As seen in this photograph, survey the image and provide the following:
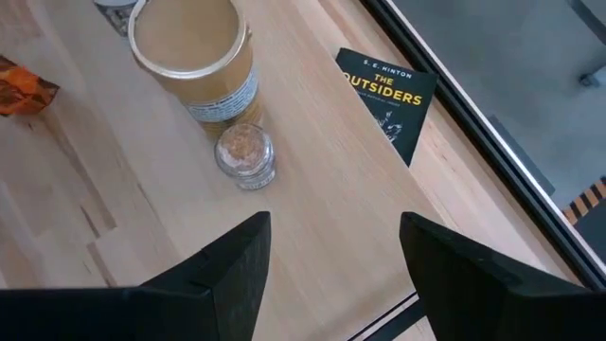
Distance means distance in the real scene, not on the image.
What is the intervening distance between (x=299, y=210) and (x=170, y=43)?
0.148m

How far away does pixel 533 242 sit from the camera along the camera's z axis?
40.6 cm

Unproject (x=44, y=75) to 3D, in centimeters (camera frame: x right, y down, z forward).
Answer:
(-35.3, -12.9, 40.5)

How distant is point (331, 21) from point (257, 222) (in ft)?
1.416

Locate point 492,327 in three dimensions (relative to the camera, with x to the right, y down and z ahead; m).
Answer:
(0.037, 0.031, 0.061)

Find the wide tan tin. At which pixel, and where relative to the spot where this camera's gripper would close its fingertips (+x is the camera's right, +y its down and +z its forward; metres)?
(194, 62), offset (-0.068, -0.074, 0.043)

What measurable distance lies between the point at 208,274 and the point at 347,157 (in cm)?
20.6

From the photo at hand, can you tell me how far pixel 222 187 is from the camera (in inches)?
9.76

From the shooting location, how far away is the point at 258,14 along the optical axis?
0.918ft

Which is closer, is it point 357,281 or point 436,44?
point 357,281

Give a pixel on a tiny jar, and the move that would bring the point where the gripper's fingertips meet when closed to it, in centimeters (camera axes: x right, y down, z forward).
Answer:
(244,156), offset (-5.1, -2.8, 8.6)

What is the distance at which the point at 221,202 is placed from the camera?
0.245m

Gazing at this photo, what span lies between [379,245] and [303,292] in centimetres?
7.0

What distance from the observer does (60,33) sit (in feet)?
1.371

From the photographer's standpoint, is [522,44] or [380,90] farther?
[522,44]

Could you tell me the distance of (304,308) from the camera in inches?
9.22

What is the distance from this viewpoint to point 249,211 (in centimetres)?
24.5

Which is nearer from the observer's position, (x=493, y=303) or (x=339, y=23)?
(x=493, y=303)

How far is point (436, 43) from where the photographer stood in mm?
1390
